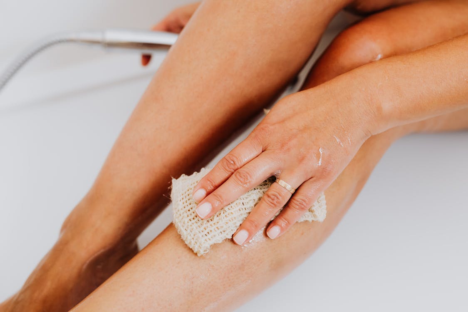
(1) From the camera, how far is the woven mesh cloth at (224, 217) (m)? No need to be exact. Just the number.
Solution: 0.55
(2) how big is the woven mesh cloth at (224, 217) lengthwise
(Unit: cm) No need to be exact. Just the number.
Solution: 13
